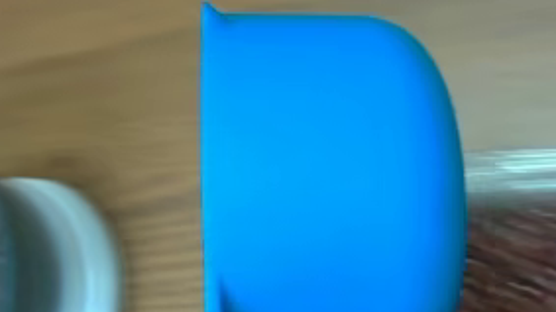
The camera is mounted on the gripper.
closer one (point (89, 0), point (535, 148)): point (535, 148)
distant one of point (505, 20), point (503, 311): point (505, 20)
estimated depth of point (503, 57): 13.1 inches
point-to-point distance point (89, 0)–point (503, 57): 11.1 inches
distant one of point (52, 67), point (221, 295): point (52, 67)
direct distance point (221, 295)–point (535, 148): 10.5 inches
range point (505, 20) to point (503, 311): 5.9 inches
